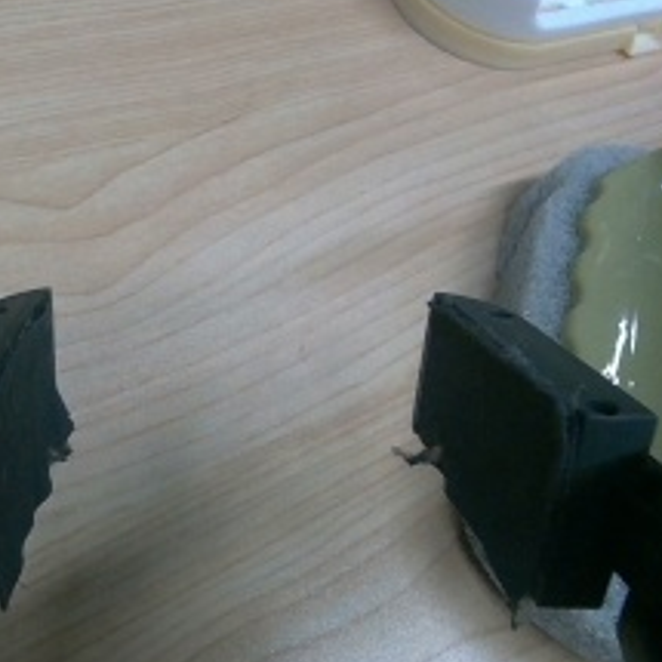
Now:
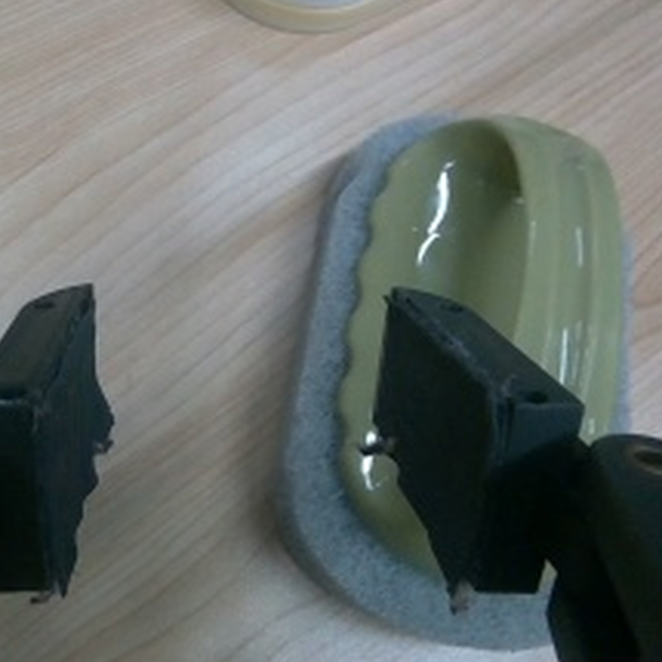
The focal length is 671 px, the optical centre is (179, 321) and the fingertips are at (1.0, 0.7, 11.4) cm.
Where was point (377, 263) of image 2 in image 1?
[593, 267]
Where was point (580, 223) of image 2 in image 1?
out of view
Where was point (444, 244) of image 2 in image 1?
out of view
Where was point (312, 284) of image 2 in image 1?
[507, 285]
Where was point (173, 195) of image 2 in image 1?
[354, 182]
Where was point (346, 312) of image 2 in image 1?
[561, 309]
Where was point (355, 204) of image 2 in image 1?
[564, 210]
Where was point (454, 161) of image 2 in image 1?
out of view
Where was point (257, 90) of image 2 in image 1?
[437, 105]
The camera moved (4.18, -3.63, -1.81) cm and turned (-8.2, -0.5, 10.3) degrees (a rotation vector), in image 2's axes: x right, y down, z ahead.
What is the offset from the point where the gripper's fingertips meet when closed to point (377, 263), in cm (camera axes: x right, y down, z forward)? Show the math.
In image 1: (593, 267)
Lens distortion: small
Corrected for the turn = (593, 267) rotated by (8.2, 0.5, -10.3) degrees = (588, 91)
Shift in x = 588 - 377 = 211 px
Pixels from centre = 588 - 179 = 409 px
Depth = (focal length · move right - pixels from centre · move ahead) / shift = (671 · 4.18 - 409 · (-1.81)) / 211 = (2804.78 - (-740.29)) / 211 = 3545.07 / 211 = 16.8 cm
Right of the camera = (x - centre x) · depth / focal length = (377 - 179) · 16.8 / 671 = 5.0 cm
Down from the camera = (y - centre y) · depth / focal length = (263 - 321) · 16.8 / 671 = -1.5 cm
From the fingertips = (right, down, depth) - fingertips = (5.0, -1.5, 16.8) - (1.0, 0.7, 11.4) = (4.0, -2.2, 5.4) cm
Would the fingertips close on that exact spot? no
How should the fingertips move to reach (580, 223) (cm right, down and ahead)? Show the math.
In image 1: out of view, so can't triangulate
Depth ≈ 13.8 cm
Right of the camera = (x - centre x) · depth / focal length = (580 - 179) · 13.8 / 671 = 8.2 cm
Down from the camera = (y - centre y) · depth / focal length = (223 - 321) · 13.8 / 671 = -2.0 cm
From the fingertips = (right, down, depth) - fingertips = (8.2, -2.0, 13.8) - (1.0, 0.7, 11.4) = (7.2, -2.7, 2.4) cm
Would the fingertips close on that exact spot? no
